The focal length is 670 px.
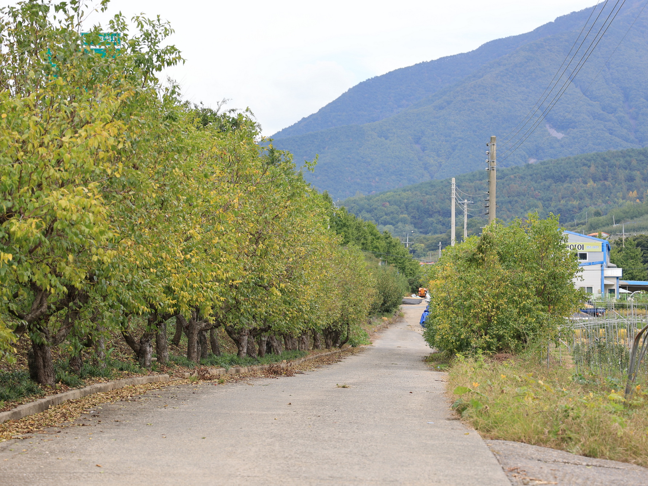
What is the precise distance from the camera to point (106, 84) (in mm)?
9757

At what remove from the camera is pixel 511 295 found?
2161cm

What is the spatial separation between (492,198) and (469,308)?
6327mm

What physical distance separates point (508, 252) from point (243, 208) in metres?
9.98

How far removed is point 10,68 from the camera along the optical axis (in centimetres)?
952

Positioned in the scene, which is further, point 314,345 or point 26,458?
point 314,345

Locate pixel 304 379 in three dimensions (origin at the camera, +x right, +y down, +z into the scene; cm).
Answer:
(-54, 379, 1846)

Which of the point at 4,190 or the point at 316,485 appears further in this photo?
the point at 4,190

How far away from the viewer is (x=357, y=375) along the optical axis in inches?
806

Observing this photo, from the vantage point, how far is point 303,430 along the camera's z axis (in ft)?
27.3

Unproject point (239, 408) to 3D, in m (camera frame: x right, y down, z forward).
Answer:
(-1.34, 2.63, 10.52)

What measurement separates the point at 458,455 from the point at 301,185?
21704 millimetres

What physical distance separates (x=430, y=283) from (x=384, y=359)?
669cm

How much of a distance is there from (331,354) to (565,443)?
29.1m

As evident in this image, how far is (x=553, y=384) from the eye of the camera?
37.5ft

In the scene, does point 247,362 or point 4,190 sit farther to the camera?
point 247,362

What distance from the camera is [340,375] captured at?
2038cm

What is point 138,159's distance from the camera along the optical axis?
1056cm

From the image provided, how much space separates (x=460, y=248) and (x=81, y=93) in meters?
20.9

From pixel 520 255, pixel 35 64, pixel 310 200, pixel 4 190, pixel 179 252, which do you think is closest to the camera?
pixel 4 190

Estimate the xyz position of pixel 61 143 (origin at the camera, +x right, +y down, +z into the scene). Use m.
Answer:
(-3.15, -1.19, 7.95)

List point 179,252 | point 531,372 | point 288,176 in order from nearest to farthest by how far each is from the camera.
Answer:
point 179,252 → point 531,372 → point 288,176

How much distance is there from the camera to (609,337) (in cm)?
1927
